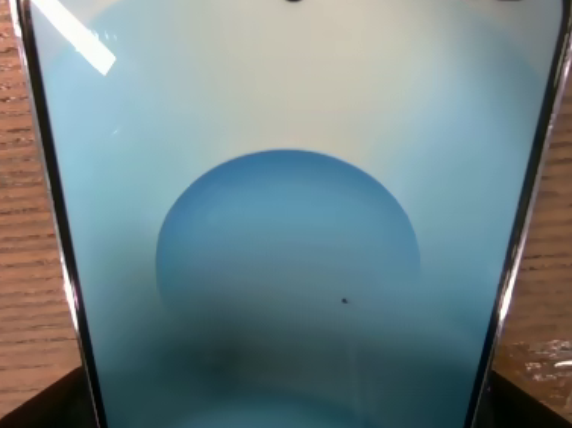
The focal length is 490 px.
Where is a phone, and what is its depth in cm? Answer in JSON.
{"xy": [295, 94], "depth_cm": 6.7}
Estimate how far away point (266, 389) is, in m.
0.088
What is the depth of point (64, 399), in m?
0.078
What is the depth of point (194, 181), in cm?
7.3
